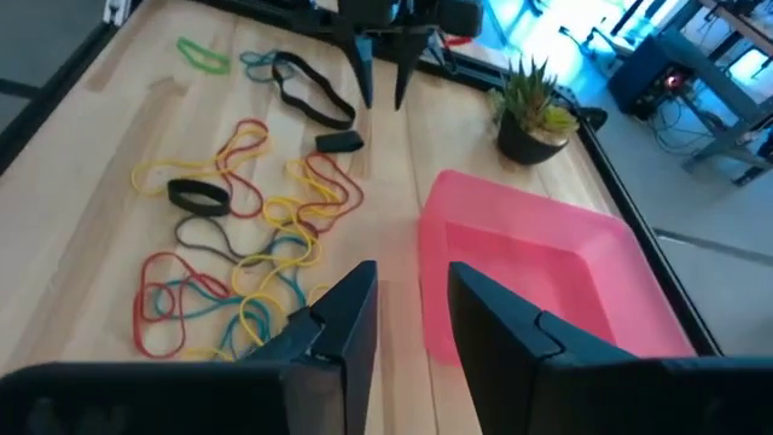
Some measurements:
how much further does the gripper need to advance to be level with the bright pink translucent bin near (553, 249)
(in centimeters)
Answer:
About 35.2 cm.
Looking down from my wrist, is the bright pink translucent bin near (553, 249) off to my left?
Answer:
nope
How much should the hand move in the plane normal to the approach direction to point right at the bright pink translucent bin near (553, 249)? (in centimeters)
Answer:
Right by 20.1 cm and down by 15.8 cm.
